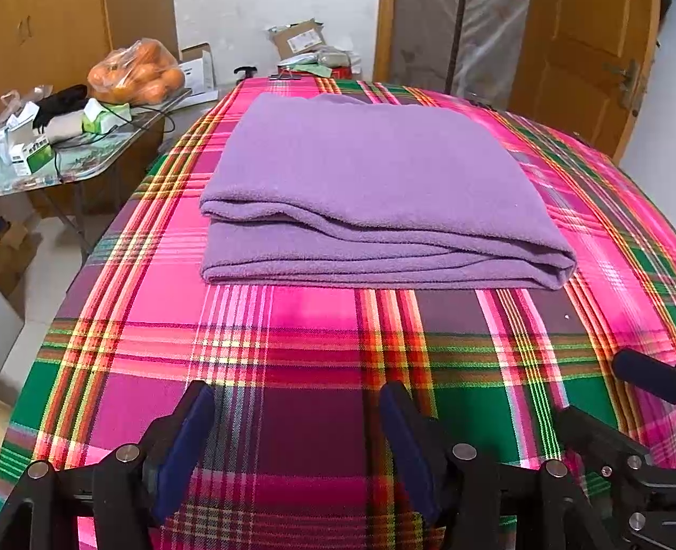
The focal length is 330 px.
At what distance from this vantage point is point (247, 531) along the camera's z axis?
0.083 meters

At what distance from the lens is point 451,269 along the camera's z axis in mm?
162

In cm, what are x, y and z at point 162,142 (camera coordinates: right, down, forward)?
(-74.0, -59.8, 121.8)

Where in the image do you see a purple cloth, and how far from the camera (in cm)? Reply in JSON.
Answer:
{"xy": [371, 185], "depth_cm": 16.1}

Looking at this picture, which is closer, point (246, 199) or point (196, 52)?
point (246, 199)

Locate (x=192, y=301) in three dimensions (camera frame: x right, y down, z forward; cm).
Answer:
(-6.8, 1.2, 14.6)

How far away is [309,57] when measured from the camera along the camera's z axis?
110.4 centimetres

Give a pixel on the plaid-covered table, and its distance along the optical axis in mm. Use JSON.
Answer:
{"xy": [302, 362], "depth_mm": 131}

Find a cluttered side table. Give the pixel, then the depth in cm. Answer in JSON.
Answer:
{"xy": [81, 160], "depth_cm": 50.3}

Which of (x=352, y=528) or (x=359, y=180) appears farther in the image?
(x=359, y=180)

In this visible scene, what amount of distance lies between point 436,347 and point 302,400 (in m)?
0.064

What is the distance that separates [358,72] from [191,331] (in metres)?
1.395

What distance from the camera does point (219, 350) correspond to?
130mm

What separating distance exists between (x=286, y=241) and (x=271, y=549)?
127 millimetres

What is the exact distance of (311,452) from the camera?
0.348 feet

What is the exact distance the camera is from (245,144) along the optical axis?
0.180 metres

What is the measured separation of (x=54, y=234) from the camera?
3.701ft

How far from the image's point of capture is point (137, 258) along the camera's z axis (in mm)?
162

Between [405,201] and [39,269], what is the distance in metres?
1.524

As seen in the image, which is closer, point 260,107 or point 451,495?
point 451,495
